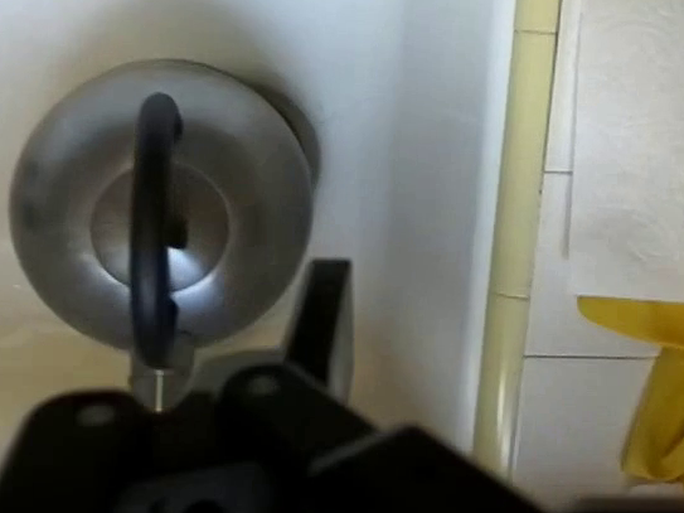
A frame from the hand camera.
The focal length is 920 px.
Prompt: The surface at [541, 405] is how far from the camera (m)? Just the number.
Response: 0.538

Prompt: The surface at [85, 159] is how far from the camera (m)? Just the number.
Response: 0.551

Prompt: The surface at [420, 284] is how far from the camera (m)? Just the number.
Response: 0.620

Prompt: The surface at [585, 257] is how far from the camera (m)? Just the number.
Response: 0.509

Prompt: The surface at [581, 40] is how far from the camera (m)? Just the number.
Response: 0.485

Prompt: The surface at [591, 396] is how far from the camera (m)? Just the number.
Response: 0.539

